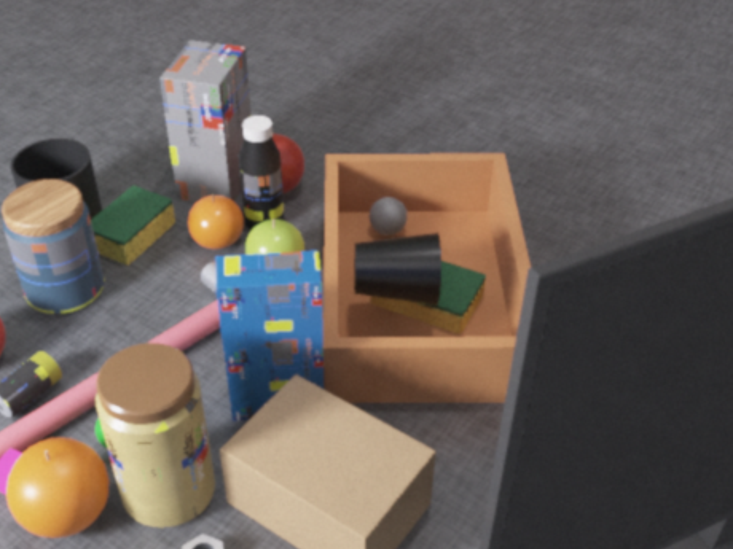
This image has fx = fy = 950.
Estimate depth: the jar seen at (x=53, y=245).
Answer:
About 90.7 cm.
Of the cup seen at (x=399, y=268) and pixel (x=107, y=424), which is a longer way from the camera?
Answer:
The cup seen at (x=399, y=268), by depth.
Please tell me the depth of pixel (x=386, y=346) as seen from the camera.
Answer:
Its depth is about 84.2 cm.
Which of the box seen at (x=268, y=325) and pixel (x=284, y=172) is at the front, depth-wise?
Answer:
the box seen at (x=268, y=325)
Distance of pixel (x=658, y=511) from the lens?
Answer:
Approximately 64.2 cm.
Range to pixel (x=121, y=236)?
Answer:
101.3 cm from the camera.
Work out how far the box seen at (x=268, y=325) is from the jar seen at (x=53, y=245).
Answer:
approx 26.0 cm
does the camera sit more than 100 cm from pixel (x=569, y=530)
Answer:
no
